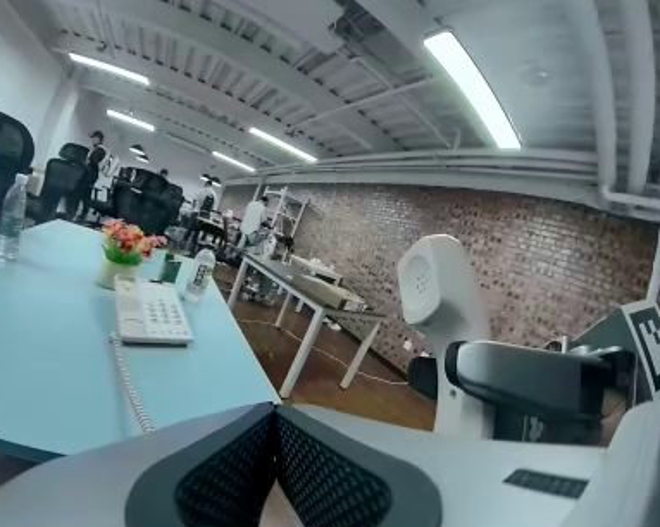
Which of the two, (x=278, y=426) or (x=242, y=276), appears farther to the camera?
(x=242, y=276)

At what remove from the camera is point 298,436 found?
0.271 feet

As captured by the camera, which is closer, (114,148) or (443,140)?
(443,140)

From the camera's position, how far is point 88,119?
3164 mm

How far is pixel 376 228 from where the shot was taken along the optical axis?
12.173 ft

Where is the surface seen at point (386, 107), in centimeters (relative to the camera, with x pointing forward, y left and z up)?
(288.1, -72.4, 183.5)

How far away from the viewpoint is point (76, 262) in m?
0.547

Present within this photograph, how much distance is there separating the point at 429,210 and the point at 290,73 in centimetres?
228.6

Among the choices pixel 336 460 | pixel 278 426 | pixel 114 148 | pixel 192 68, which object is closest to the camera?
pixel 336 460

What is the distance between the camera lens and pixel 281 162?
5182 mm

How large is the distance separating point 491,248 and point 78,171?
403.3cm

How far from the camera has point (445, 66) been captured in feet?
4.388

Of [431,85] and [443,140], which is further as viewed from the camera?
[443,140]

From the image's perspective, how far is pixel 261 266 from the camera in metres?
2.076

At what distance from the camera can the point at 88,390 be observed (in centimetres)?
25.2

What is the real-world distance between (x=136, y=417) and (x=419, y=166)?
3.409m

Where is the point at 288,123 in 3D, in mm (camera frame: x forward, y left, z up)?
(4142, 638, 2423)

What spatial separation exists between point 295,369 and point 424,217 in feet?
7.941

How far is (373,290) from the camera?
136.55 inches

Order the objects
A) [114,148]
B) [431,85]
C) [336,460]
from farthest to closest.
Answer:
[114,148]
[431,85]
[336,460]

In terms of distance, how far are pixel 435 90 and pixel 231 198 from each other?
13.605 feet

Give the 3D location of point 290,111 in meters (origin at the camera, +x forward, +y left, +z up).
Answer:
(3.714, 0.542, 2.386)

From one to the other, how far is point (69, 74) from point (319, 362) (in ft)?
18.911
